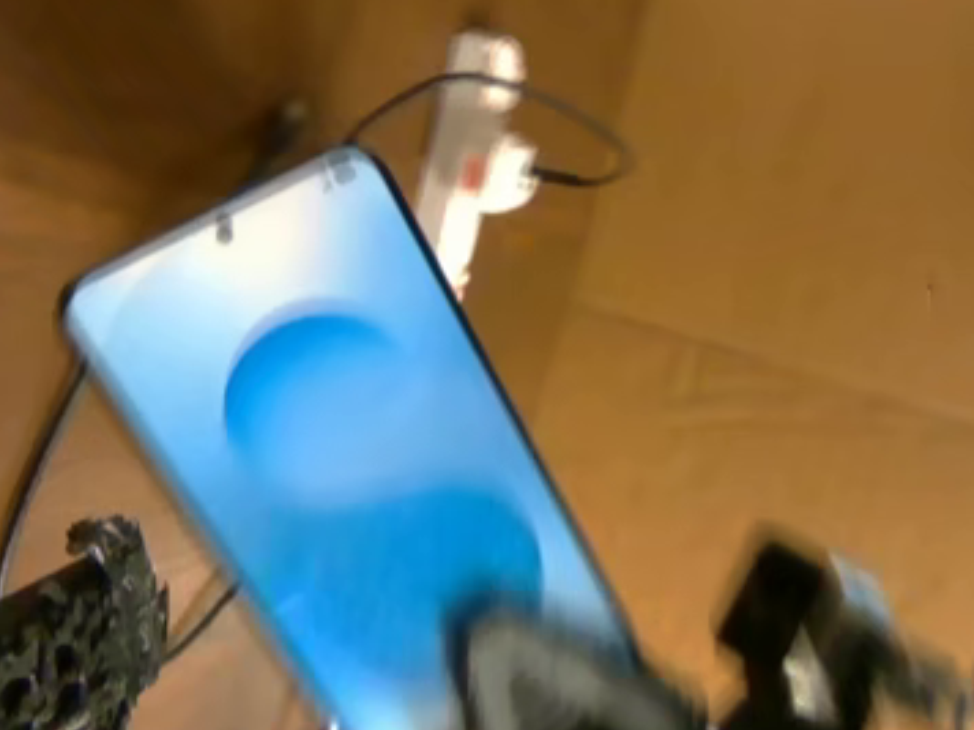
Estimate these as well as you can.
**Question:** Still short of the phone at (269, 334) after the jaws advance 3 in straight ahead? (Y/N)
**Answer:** Y

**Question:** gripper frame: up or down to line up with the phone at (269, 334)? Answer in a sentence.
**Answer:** For pointing at the phone at (269, 334), the required vertical shift in the gripper frame is down.

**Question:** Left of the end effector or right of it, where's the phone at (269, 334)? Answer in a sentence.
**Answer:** To center on the phone at (269, 334), the arm must translate left.

